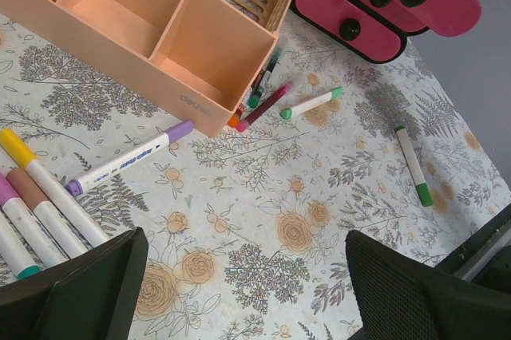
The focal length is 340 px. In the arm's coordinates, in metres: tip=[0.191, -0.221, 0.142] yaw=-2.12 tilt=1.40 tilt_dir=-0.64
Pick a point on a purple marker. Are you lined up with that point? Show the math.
Purple marker: at (27, 224)
Where the gripper would land, going straight down: (161, 292)
Offset right in the picture ≈ -0.095 m
Offset up in the picture ≈ 0.031 m
Picture right, in the arm's axes = (cos(yaw), sin(yaw)) = (cos(-2.12), sin(-2.12)) = (-0.522, -0.853)
Picture up, in the arm's axes = (-sin(yaw), cos(yaw)) = (0.853, -0.522)
Move = offset right × picture right + offset up × picture up = -0.095 × (-0.522, -0.853) + 0.031 × (0.853, -0.522) = (0.076, 0.065) m
Target = tip + move = (0.191, -0.221) + (0.076, 0.065) = (0.267, -0.156) m
Distance to move = √(0.076² + 0.065²) = 0.100 m
Lined up (within 0.02 m)? 0.100 ≥ 0.02, so no
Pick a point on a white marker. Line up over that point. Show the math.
White marker: at (98, 175)
Where the gripper would land, going straight down: (161, 292)
Offset right in the picture ≈ -0.061 m
Offset up in the picture ≈ 0.078 m
Picture right, in the arm's axes = (cos(yaw), sin(yaw)) = (cos(-2.12), sin(-2.12)) = (-0.522, -0.853)
Picture up, in the arm's axes = (-sin(yaw), cos(yaw)) = (0.853, -0.522)
Move = offset right × picture right + offset up × picture up = -0.061 × (-0.522, -0.853) + 0.078 × (0.853, -0.522) = (0.098, 0.011) m
Target = tip + move = (0.191, -0.221) + (0.098, 0.011) = (0.289, -0.210) m
Distance to move = √(0.098² + 0.011²) = 0.099 m
Lined up before the move (within 0.02 m)? 0.099 ≥ 0.02, so no
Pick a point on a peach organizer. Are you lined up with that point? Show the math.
Peach organizer: at (180, 46)
Where the gripper would land, going straight down: (161, 292)
Offset right in the picture ≈ -0.017 m (as if seen from straight overhead; perspective puts the point's pixel right of the landing spot)
Offset up in the picture ≈ 0.227 m
Picture right, in the arm's axes = (cos(yaw), sin(yaw)) = (cos(-2.12), sin(-2.12)) = (-0.522, -0.853)
Picture up, in the arm's axes = (-sin(yaw), cos(yaw)) = (0.853, -0.522)
Move = offset right × picture right + offset up × picture up = -0.017 × (-0.522, -0.853) + 0.227 × (0.853, -0.522) = (0.203, -0.104) m
Target = tip + move = (0.191, -0.221) + (0.203, -0.104) = (0.394, -0.325) m
Distance to move = √(0.203² + (-0.104)²) = 0.228 m
Lined up (within 0.02 m)? 0.228 ≥ 0.02, so no
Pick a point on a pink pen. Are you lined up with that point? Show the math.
Pink pen: at (293, 83)
Where the gripper would land, going straight down: (161, 292)
Offset right in the picture ≈ 0.126 m
Offset up in the picture ≈ 0.261 m
Picture right, in the arm's axes = (cos(yaw), sin(yaw)) = (cos(-2.12), sin(-2.12)) = (-0.522, -0.853)
Picture up, in the arm's axes = (-sin(yaw), cos(yaw)) = (0.853, -0.522)
Move = offset right × picture right + offset up × picture up = 0.126 × (-0.522, -0.853) + 0.261 × (0.853, -0.522) = (0.157, -0.244) m
Target = tip + move = (0.191, -0.221) + (0.157, -0.244) = (0.348, -0.465) m
Distance to move = √(0.157² + (-0.244)²) = 0.290 m
Lined up (within 0.02 m)? 0.290 ≥ 0.02, so no
